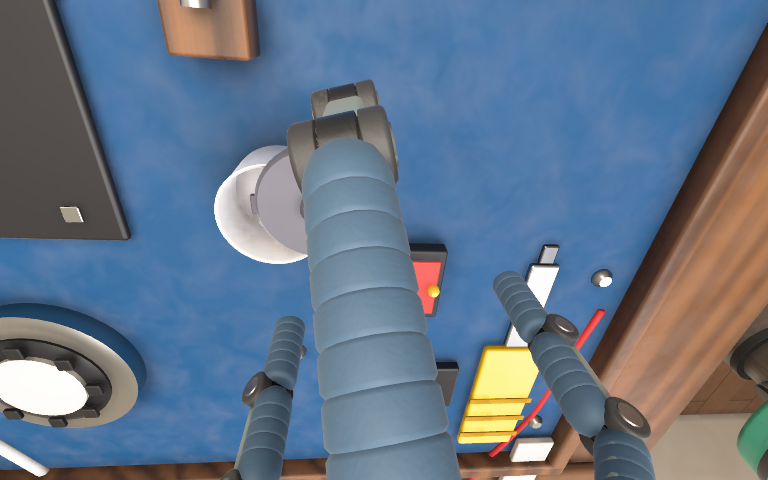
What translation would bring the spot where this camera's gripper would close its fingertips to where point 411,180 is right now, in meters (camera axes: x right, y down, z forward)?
(0.026, -0.064, 0.177)

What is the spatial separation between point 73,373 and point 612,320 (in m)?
0.646

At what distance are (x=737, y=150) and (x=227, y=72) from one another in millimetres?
452

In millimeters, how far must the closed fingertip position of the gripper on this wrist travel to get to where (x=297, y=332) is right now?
61

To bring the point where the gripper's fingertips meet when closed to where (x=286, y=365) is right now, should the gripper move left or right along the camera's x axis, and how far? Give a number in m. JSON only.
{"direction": "left", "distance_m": 0.045}

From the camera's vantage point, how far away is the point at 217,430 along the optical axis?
1.741 ft

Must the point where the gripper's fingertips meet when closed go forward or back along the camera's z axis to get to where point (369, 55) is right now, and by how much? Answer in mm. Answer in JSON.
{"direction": "forward", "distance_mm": 119}

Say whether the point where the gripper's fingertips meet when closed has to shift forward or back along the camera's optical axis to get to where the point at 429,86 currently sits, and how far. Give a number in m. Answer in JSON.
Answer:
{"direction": "forward", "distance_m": 0.134}

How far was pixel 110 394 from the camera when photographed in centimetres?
43.4

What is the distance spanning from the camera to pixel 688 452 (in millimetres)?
1797

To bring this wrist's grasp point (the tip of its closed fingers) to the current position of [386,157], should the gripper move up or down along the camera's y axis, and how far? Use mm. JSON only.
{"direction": "up", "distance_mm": 21}

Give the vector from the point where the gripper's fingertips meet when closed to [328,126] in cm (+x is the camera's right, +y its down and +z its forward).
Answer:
(-1.0, -2.6, -11.3)

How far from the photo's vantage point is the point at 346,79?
0.303 m

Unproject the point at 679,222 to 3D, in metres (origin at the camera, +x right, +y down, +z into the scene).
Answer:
(0.310, -0.018, 0.384)

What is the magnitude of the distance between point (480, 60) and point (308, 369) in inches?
15.94

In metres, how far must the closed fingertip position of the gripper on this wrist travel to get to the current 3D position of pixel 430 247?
0.207

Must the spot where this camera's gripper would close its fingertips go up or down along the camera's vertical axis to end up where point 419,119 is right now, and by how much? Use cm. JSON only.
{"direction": "up", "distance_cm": 11.3}

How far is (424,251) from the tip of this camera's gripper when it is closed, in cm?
20.0

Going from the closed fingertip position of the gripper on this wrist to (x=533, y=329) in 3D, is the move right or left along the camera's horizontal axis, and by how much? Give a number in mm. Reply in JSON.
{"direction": "right", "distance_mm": 64}

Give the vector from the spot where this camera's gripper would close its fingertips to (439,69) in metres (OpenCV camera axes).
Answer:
(0.045, -0.148, 0.128)
